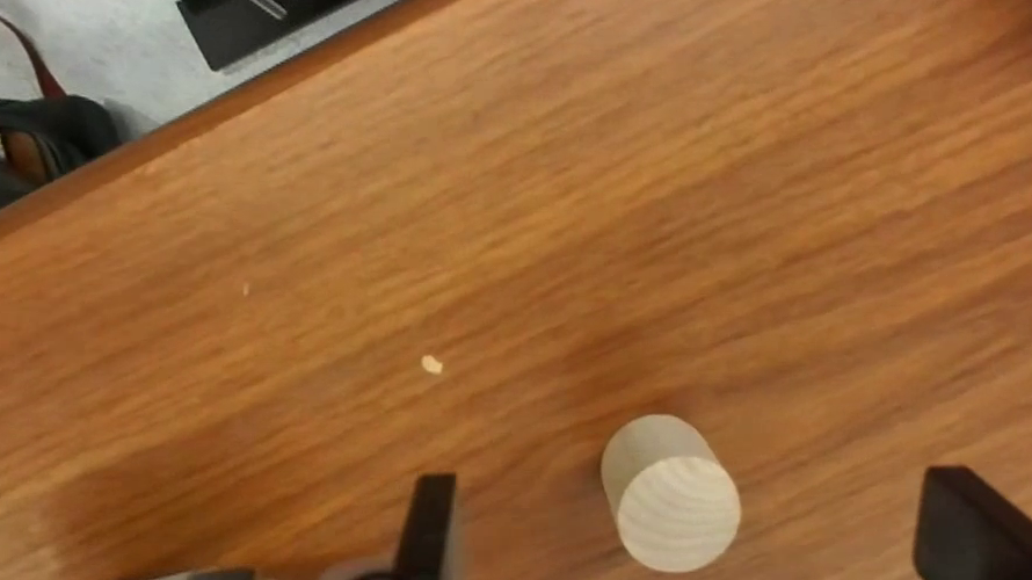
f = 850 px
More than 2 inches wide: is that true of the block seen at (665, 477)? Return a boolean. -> false
